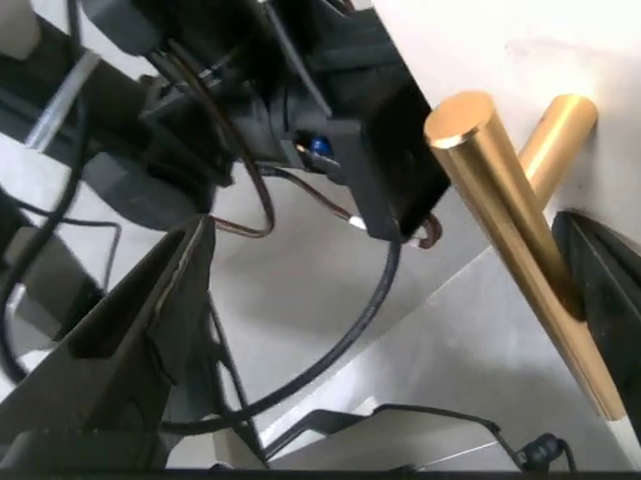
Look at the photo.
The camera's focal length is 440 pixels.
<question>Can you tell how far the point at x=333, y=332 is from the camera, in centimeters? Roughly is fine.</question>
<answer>Maybe 91 cm.</answer>
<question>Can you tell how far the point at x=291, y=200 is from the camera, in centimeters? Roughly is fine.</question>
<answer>Maybe 67 cm.</answer>
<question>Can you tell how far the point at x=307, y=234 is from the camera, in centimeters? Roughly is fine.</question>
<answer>Maybe 72 cm.</answer>
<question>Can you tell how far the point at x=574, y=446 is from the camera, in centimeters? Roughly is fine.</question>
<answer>Maybe 59 cm.</answer>
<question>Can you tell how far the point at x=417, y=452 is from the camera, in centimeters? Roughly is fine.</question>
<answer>Maybe 59 cm.</answer>
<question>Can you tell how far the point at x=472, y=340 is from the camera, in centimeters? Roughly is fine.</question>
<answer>Maybe 78 cm.</answer>
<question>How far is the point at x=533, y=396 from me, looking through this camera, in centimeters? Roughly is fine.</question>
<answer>Depth: 66 cm.</answer>
